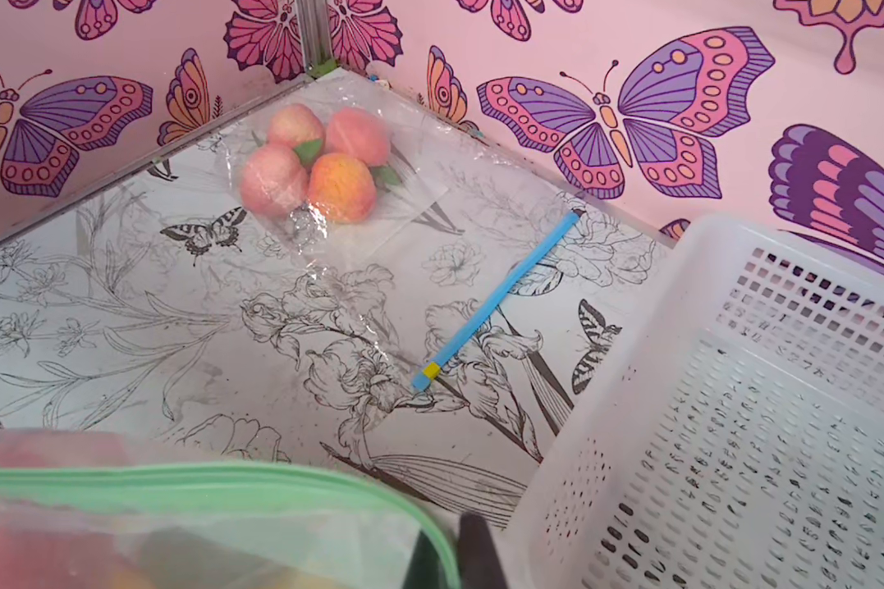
For a two-finger grasp, how wide is the reddish peach at column 271, row 176 (metres)?

It's about 0.063 m across.

